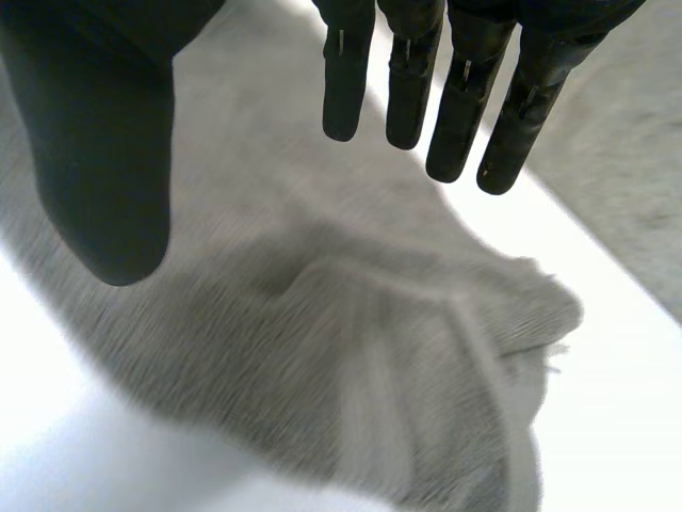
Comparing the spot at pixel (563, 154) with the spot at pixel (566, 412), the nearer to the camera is the spot at pixel (566, 412).
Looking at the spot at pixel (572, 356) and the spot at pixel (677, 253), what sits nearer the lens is the spot at pixel (572, 356).
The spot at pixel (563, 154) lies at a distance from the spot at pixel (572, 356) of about 32.6 cm.
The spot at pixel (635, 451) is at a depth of 39.7 cm.
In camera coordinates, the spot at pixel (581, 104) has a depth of 58.8 cm.
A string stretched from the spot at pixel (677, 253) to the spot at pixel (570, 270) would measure 16.3 cm.
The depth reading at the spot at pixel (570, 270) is 51.4 cm.
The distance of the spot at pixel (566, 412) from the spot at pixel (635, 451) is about 8.2 cm.
